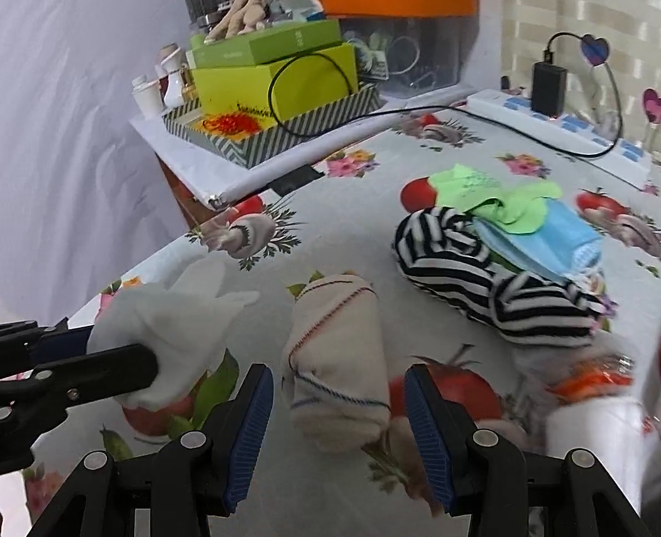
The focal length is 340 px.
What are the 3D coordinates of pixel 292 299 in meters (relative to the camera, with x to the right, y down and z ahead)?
(-0.025, 0.020, 0.221)

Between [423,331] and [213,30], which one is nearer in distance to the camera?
[423,331]

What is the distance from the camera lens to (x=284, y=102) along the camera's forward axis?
38.8 centimetres

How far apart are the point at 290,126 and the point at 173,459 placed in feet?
1.224

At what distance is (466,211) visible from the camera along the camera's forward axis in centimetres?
22.6

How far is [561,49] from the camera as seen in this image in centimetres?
32.7

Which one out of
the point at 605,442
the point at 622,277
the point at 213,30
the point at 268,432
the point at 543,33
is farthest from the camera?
the point at 213,30

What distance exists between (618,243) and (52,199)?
1.199 meters

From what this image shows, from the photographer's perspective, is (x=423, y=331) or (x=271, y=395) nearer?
(x=271, y=395)

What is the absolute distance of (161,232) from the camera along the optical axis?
3.378ft

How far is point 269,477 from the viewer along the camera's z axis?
142 millimetres

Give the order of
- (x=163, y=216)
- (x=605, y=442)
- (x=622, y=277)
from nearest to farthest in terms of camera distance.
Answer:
(x=605, y=442) < (x=622, y=277) < (x=163, y=216)

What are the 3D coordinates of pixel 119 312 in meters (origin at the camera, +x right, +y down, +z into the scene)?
(-0.089, 0.017, 0.124)

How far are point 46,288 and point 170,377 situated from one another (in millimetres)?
1125

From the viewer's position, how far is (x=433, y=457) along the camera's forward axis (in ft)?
0.251

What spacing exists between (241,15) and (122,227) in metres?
0.721

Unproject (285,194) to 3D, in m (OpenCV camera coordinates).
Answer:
(-0.041, -0.069, 0.312)

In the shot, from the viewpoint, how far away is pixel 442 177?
0.291 metres

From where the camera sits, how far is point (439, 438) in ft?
0.251

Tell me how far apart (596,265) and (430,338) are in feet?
0.385

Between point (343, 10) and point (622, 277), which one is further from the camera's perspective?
point (343, 10)

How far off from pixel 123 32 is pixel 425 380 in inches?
41.00

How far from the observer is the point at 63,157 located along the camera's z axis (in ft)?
2.346
